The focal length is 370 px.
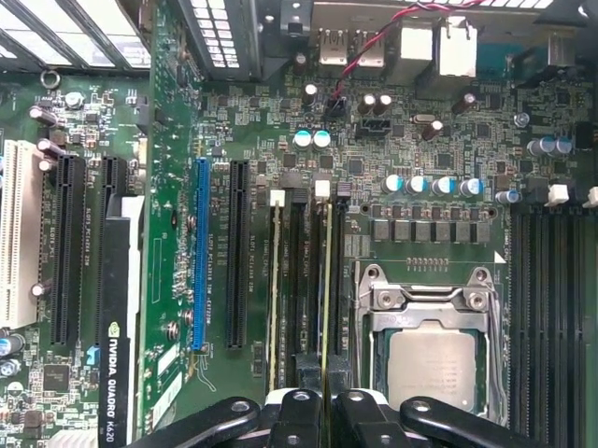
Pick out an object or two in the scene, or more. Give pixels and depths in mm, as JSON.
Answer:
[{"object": "motherboard", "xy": [403, 148], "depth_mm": 189}, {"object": "square CPU socket", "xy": [432, 359], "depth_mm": 180}]

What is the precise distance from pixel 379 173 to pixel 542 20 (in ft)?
0.314

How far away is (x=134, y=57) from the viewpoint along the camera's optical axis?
16.9cm

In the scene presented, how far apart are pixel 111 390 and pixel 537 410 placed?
198 mm

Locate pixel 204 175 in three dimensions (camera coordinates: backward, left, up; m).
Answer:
(-0.174, 0.044, 0.025)

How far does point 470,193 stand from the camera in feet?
0.600

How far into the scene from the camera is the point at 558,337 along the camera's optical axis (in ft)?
0.618

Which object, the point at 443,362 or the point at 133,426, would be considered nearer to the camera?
the point at 133,426

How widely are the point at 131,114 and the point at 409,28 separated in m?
0.138

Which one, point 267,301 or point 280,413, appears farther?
point 267,301

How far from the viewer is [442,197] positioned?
0.189 m

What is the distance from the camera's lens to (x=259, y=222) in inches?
7.27

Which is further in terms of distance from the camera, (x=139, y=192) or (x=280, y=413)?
(x=139, y=192)

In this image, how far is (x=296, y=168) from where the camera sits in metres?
0.186

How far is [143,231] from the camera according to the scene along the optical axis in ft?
0.380

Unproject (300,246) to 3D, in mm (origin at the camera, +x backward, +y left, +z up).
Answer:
(-182, -1, -9)

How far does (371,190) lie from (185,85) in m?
0.099

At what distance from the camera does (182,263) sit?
150 millimetres
